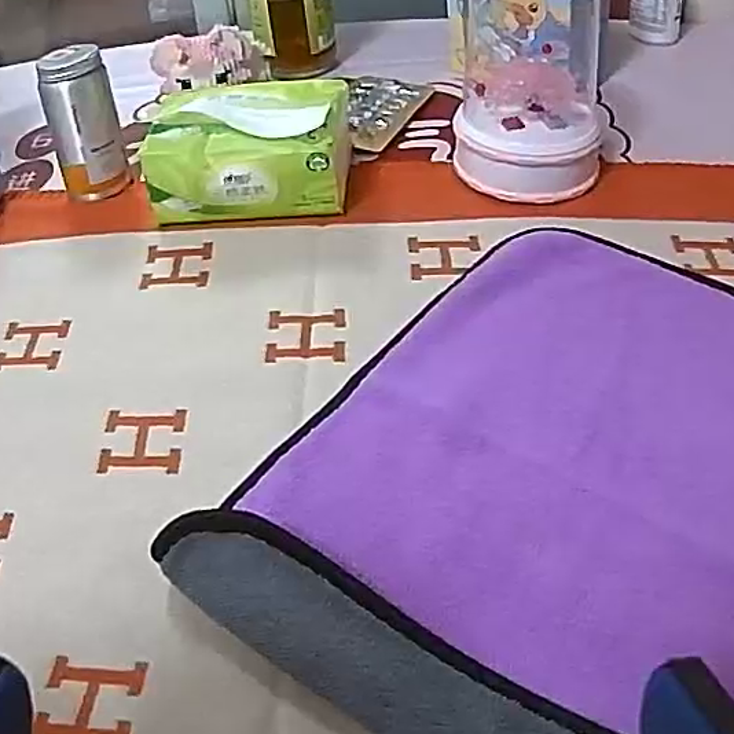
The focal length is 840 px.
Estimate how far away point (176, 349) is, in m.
0.485
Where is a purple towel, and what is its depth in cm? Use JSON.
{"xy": [604, 462], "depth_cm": 39.7}
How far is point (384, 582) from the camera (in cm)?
36.5
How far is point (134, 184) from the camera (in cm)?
61.3
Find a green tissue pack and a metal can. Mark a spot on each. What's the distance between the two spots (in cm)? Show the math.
Green tissue pack: pixel (252, 146), depth ≈ 51.9 cm
Metal can: pixel (69, 79), depth ≈ 53.8 cm
Difference across the image ≈ 15.0 cm
Depth difference = 53.8 - 51.9 = 1.9 cm
Straight-line distance = sqrt(difference across the image^2 + depth difference^2) = sqrt(15.0^2 + 1.9^2) = 15.1 cm
